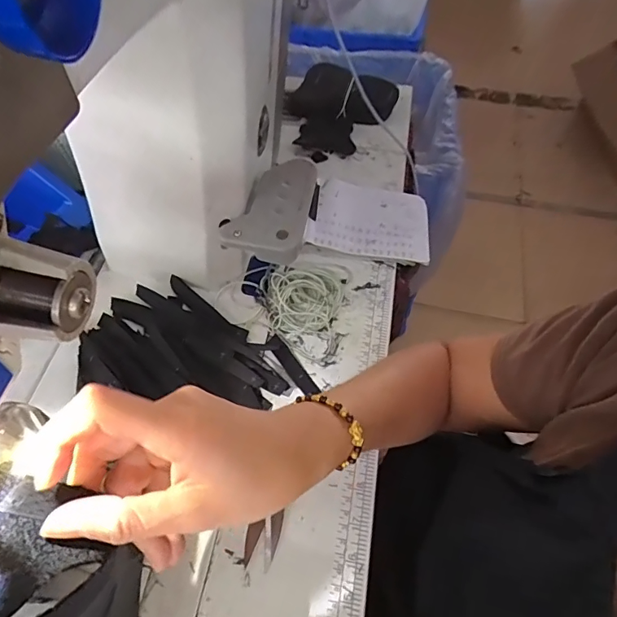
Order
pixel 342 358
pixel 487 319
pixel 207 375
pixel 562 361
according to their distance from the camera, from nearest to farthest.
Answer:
1. pixel 562 361
2. pixel 207 375
3. pixel 342 358
4. pixel 487 319

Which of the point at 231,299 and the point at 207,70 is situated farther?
the point at 231,299

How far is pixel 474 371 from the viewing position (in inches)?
14.38

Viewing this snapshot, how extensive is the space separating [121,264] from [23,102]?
356mm

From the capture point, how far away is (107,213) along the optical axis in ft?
1.312

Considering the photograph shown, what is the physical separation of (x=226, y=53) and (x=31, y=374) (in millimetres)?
313

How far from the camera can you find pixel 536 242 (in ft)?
4.911

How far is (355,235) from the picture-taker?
0.503m

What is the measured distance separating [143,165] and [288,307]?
0.182 m

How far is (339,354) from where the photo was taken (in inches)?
17.08

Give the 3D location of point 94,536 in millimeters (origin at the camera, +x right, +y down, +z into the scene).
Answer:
(-88, 94, 190)

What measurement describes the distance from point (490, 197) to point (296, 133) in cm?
107.7

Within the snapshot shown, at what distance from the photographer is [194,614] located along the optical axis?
1.063ft

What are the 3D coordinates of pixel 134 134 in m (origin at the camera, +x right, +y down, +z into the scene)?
(-0.124, -0.124, 0.329)

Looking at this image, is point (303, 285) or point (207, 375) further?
point (303, 285)

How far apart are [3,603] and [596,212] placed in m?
1.746

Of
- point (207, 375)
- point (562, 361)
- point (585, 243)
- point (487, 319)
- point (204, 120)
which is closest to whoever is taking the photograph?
point (562, 361)

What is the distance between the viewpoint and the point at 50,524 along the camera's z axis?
18.7cm

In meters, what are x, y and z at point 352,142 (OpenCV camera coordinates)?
(0.058, -0.216, 0.599)

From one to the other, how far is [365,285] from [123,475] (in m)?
0.313

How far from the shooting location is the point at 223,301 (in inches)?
18.04

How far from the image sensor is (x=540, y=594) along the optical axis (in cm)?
21.3

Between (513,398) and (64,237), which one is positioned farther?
(64,237)
